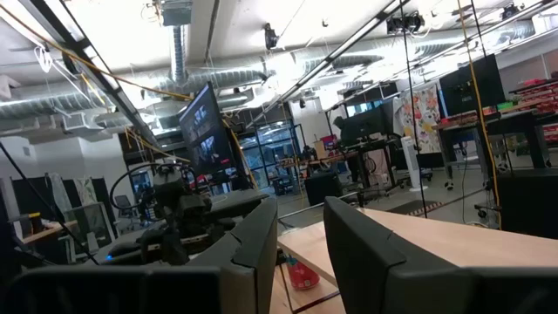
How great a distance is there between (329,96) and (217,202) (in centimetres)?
457.4

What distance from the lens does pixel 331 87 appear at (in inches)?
215.92

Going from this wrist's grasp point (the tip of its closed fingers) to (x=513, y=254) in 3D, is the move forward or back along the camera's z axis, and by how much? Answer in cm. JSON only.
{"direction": "forward", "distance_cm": 16.3}

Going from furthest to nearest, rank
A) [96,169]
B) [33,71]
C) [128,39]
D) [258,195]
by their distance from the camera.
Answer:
[96,169] → [33,71] → [128,39] → [258,195]

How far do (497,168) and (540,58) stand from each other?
4110 mm

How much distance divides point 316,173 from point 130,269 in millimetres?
5197

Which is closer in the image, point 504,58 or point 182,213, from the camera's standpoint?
point 182,213

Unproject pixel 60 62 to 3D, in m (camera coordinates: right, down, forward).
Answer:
(-2.702, -1.214, 3.500)

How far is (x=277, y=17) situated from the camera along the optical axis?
12.411 feet

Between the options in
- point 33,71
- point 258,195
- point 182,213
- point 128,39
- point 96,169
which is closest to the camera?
point 182,213

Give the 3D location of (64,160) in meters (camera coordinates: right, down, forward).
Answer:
(-3.556, 0.008, 4.685)

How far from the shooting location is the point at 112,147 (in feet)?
16.285

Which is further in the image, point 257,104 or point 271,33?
point 257,104

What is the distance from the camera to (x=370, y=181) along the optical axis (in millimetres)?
5012

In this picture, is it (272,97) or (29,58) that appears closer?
(29,58)

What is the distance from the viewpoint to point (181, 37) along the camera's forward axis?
10.620 feet

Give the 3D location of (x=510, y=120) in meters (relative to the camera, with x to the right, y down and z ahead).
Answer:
(1.947, -0.323, 2.336)

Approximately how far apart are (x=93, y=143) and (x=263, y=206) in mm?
5749

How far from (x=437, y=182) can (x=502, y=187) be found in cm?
263.8

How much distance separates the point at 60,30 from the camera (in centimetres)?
200.2

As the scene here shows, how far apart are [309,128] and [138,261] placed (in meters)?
4.660

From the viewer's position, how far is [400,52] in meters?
5.223

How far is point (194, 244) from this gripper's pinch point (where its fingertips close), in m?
0.526

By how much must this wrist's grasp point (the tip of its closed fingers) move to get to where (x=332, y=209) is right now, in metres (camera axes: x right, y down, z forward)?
(0.008, -0.002, -0.016)

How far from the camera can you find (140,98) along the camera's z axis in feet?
14.689

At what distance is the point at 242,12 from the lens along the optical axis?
11.624 feet

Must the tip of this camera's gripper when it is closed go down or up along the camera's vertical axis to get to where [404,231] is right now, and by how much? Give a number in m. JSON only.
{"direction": "down", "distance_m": 0.083}
